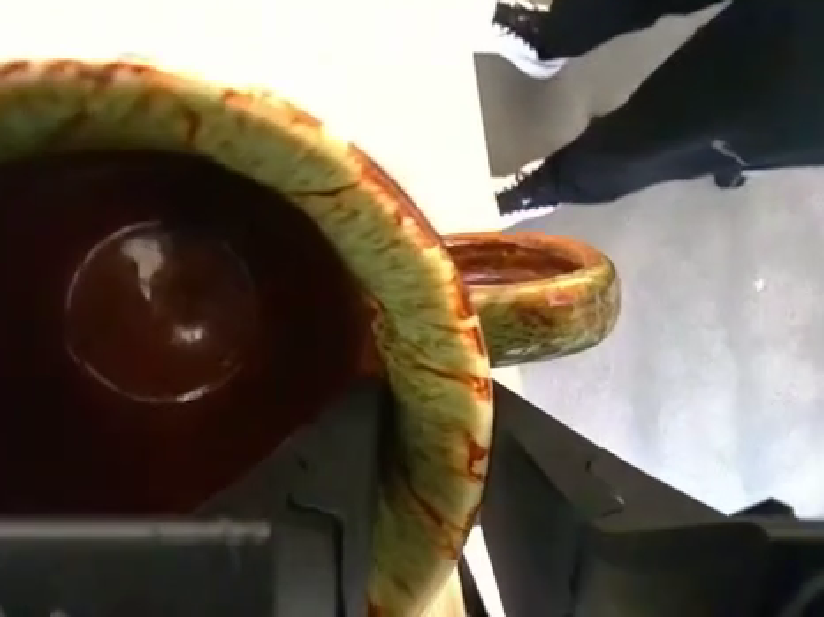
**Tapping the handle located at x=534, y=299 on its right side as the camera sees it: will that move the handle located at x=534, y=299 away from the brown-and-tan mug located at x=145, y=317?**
no

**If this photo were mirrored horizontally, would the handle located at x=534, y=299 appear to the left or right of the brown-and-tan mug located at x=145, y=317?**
left

